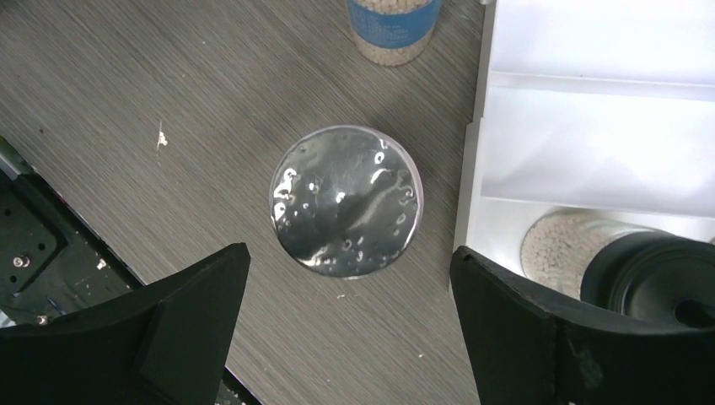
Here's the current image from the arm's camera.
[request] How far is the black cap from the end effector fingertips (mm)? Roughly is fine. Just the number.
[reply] 133
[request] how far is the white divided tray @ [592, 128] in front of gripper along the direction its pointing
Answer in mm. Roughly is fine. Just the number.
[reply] 124
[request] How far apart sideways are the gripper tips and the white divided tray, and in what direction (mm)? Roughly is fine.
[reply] 173 right
